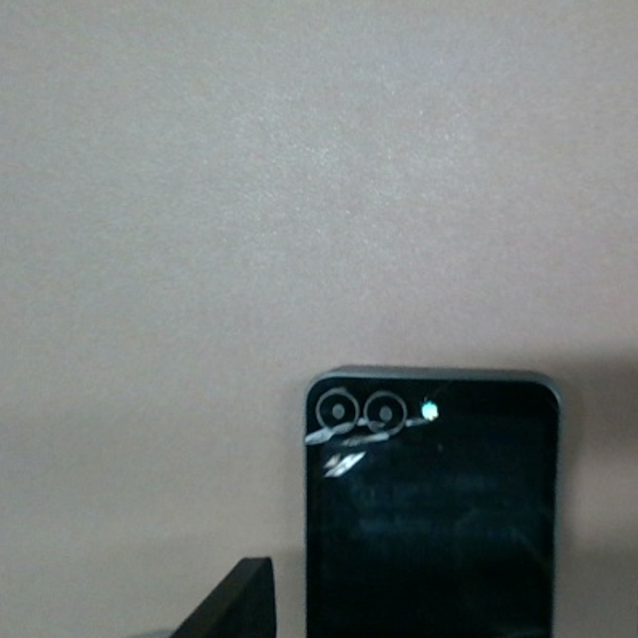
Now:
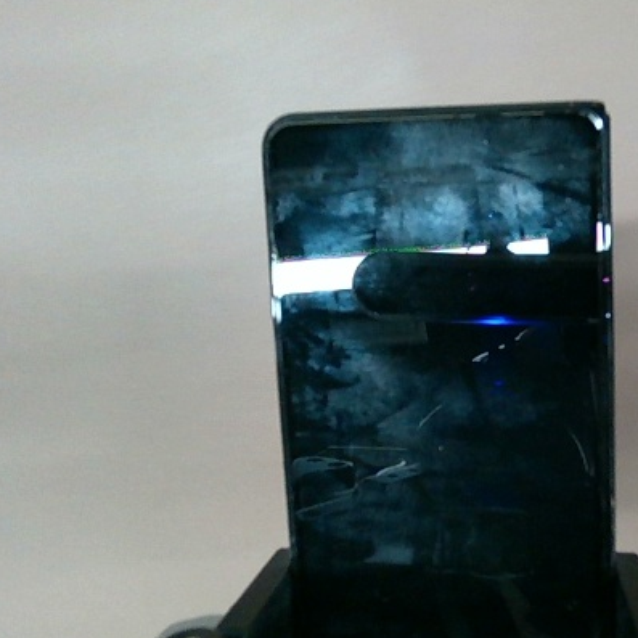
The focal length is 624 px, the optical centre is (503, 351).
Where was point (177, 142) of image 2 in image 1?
[139, 16]
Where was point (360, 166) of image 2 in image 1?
moved
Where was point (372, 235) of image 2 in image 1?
moved
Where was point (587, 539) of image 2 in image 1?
moved
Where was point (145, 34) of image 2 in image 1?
out of view
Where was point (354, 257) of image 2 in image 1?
moved
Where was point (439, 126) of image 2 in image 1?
moved
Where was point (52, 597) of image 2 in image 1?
out of view
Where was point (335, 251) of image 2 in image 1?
moved
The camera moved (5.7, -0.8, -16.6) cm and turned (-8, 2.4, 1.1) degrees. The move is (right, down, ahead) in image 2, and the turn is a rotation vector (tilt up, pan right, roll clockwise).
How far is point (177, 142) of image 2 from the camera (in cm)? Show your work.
In image 1: (139, 16)
Lens distortion: small
With the camera's turn undone = (139, 16) rotated by (8, -2.4, -1.1) degrees = (59, -109)
Shift in y = -109 - 142 = -251 px
Pixels from centre = -109 - 351 = -460 px
Depth = (focal length × move down - pixels from centre × move ahead) / shift = (624 × (-0.8) - (-460) × (-16.6)) / (-251) = (-499.2 - 7636) / (-251) = -8135.2 / (-251) = 32.4 cm
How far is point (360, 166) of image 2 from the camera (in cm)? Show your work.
In image 1: it moved, so can't triangulate
Depth ≈ 13.4 cm
